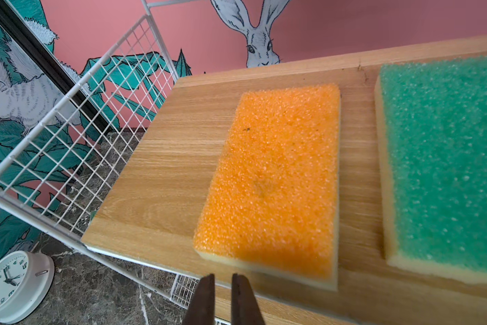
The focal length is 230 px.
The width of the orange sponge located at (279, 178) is 3 inches.
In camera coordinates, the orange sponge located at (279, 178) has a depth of 5 inches.
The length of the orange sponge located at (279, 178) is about 4 inches.
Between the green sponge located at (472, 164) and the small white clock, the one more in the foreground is the green sponge.
